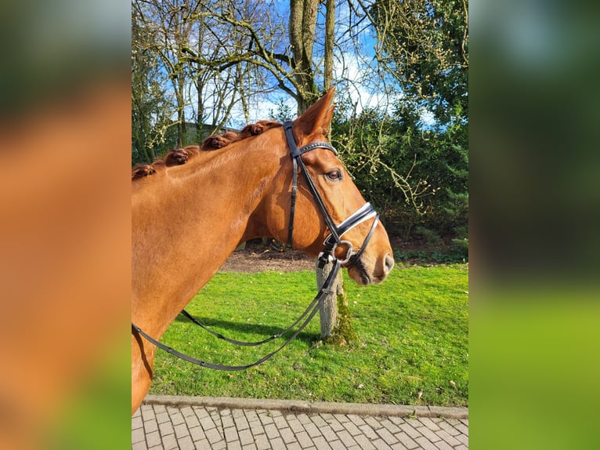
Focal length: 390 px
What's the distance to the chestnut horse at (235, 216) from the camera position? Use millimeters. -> 1380
